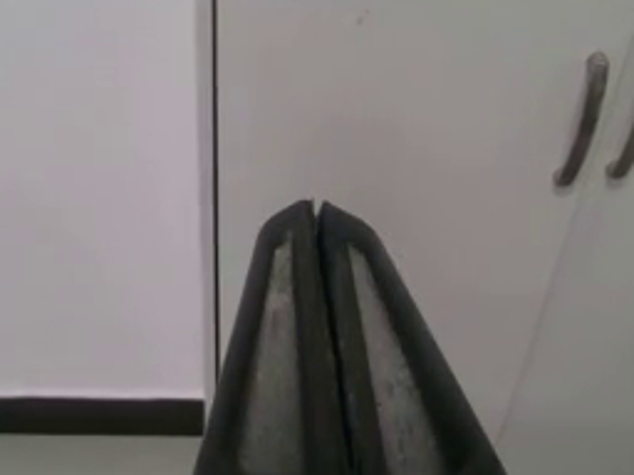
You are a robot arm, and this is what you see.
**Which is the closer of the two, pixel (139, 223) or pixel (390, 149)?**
I'd say pixel (390, 149).

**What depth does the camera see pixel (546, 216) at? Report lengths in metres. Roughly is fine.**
0.54 m.

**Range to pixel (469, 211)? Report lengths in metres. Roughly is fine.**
0.53 m or so.

